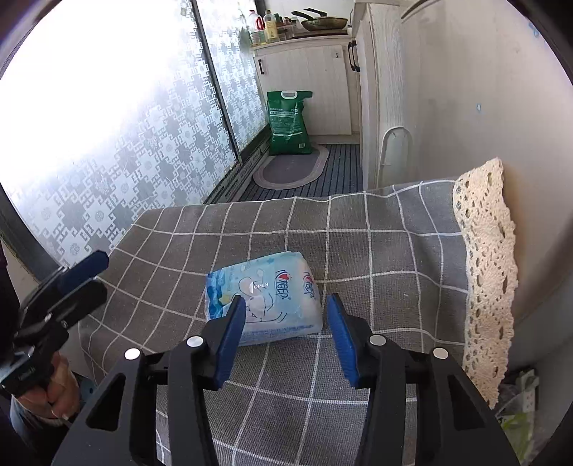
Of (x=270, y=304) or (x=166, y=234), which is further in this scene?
(x=166, y=234)

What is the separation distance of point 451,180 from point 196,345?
6.72 inches

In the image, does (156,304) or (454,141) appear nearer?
(156,304)

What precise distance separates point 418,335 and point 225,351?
0.103 m

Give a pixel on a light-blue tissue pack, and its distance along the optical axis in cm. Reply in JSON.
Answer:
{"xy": [263, 297], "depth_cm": 13.1}

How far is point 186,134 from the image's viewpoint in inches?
26.50

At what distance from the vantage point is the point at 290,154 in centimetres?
128.6

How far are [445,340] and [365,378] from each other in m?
0.106

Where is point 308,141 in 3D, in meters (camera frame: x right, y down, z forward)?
(0.136, -0.613, 1.237)

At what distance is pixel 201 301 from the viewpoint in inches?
6.44

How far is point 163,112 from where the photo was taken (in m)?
0.542

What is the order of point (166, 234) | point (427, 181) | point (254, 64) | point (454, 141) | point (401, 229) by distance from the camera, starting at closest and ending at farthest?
point (427, 181)
point (401, 229)
point (166, 234)
point (454, 141)
point (254, 64)

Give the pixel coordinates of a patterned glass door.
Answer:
[143, 143]

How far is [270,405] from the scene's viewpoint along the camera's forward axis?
3.83 inches

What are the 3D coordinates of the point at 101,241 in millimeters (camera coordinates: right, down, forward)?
(-471, 0, 415)

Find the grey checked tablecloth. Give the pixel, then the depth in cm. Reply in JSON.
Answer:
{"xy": [376, 251], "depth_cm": 15.2}

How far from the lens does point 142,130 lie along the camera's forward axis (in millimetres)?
488

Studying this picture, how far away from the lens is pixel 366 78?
344 mm

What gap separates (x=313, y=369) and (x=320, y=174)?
1073 mm

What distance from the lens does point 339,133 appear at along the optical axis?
48.99 inches
